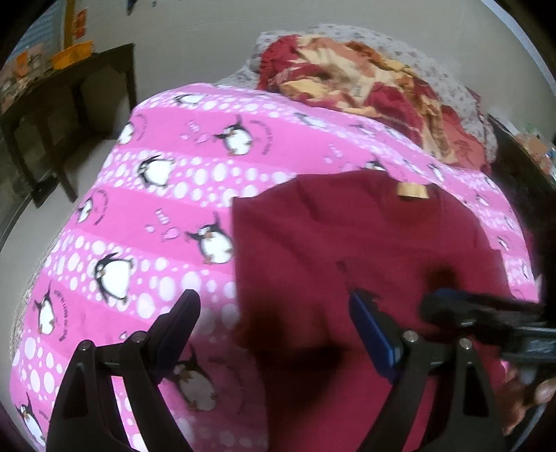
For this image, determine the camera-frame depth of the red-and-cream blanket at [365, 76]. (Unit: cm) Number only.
51.2
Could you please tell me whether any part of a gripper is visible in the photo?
Yes, it is.
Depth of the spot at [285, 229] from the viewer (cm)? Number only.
21.8
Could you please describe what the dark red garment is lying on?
It is lying on a bed with a pink, white-dotted cover printed with penguins.
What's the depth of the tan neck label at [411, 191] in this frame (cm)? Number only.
23.7
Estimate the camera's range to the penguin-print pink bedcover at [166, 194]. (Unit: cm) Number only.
22.7
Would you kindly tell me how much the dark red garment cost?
The photo can't show its price.
